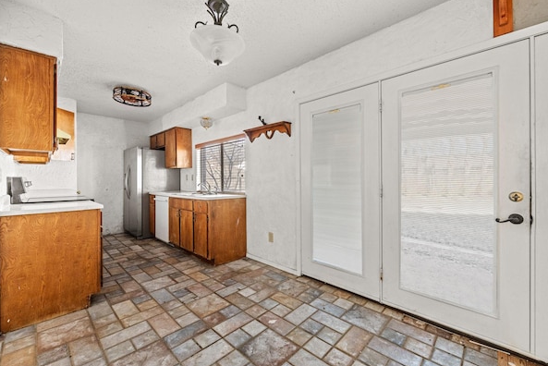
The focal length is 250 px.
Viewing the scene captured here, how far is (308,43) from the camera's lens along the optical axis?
241 centimetres

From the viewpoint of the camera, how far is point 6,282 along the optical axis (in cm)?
183

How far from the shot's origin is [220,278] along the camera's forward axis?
2819 mm

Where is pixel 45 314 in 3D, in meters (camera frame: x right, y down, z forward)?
(-1.82, 1.05, 2.00)

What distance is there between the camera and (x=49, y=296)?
202 centimetres

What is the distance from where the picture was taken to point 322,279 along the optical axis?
8.74 ft

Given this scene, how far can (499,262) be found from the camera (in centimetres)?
166

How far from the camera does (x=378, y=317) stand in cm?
204

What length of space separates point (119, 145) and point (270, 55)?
418 cm

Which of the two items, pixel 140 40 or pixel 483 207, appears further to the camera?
pixel 140 40

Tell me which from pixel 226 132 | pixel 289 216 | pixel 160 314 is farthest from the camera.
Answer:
pixel 226 132

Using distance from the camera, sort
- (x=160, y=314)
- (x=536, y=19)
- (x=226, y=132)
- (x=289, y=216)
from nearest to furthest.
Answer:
(x=536, y=19) < (x=160, y=314) < (x=289, y=216) < (x=226, y=132)

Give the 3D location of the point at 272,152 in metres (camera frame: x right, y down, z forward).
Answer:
(-0.03, -0.39, 3.20)

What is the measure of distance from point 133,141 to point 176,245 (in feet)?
9.35

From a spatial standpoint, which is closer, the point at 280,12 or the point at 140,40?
the point at 280,12

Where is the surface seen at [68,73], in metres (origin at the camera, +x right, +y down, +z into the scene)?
(-2.53, -1.35, 3.04)

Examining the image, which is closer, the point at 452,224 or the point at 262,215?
the point at 452,224

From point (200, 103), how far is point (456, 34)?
322cm

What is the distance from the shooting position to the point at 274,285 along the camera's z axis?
264cm

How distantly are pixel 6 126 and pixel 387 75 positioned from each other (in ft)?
9.90

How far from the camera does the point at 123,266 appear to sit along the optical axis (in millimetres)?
3202

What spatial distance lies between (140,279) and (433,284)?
287cm

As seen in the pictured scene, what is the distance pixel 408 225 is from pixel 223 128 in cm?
303
